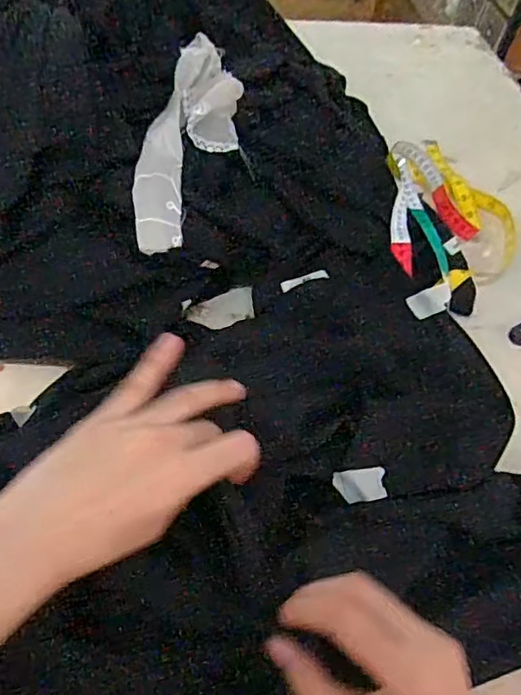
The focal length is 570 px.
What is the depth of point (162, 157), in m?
0.538
